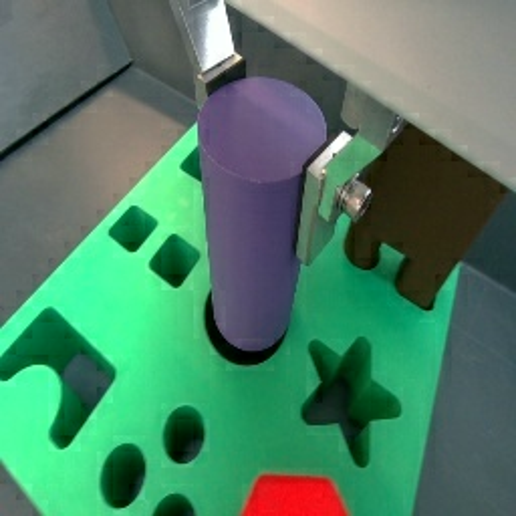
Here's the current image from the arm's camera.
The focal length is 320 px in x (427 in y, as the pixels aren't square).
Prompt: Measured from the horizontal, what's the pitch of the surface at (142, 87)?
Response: about 0 deg

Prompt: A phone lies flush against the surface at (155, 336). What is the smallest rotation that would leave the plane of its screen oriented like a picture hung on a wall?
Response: about 89 deg

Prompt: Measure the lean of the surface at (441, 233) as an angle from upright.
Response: about 1 deg

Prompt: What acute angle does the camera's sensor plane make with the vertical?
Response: about 53 deg

